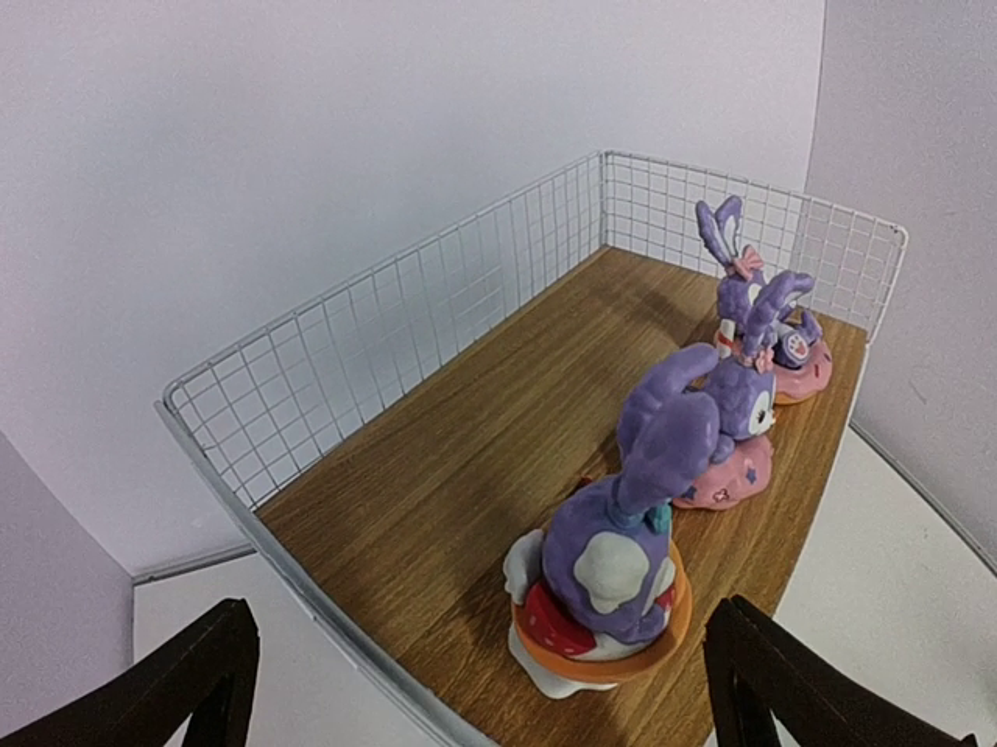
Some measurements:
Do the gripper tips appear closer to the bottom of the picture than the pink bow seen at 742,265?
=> Yes.
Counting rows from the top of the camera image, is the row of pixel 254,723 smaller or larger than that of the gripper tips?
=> The row number is larger for pixel 254,723.
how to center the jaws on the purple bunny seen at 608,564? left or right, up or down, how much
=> Move 0.024 meters right and 0.011 meters up.
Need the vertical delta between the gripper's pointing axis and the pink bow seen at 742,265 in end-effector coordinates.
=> Nudge it 0.035 meters up.
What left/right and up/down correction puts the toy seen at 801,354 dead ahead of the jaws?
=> It needs 0.143 meters right and 0.002 meters up.
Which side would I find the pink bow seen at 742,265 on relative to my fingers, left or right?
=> Right for the pink bow seen at 742,265.
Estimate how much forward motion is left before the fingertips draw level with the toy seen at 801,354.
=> Approx. 0.131 meters.
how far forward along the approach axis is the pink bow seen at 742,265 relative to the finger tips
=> 0.156 meters or so.
